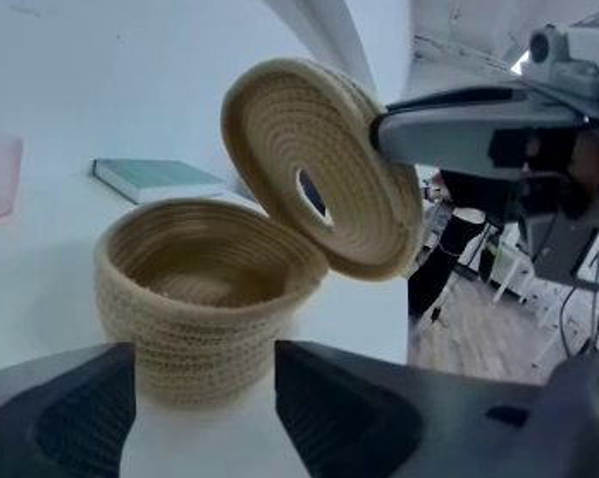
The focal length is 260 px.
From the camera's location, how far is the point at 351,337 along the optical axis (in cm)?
31.2

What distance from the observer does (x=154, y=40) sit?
1.253ft

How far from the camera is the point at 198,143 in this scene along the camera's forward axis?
0.663m

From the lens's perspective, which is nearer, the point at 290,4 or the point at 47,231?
the point at 47,231

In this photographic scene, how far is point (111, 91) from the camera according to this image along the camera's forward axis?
1.164 feet

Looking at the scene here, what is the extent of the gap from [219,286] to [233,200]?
0.368 metres

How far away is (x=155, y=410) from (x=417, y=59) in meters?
5.621

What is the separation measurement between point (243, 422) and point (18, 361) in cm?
16.4

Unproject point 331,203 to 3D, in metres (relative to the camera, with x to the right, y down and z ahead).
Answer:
(0.027, -0.029, 0.226)

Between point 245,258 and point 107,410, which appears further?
point 245,258

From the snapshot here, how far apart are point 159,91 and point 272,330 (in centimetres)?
56.6

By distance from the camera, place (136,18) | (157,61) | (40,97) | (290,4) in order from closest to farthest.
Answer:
(40,97) < (136,18) < (157,61) < (290,4)

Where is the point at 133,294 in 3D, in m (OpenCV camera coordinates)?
(-0.076, 0.029, 0.104)

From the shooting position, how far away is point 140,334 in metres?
0.111

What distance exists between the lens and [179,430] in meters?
0.135

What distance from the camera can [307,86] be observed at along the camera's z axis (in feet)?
0.515

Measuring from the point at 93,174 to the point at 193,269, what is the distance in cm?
36.8

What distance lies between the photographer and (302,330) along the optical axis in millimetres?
284

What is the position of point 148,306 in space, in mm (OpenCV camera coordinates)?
(-67, 34, 105)

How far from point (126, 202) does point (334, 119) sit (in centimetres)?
37.4

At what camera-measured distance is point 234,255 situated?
10.72 inches

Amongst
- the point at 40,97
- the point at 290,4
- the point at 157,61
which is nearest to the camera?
the point at 40,97
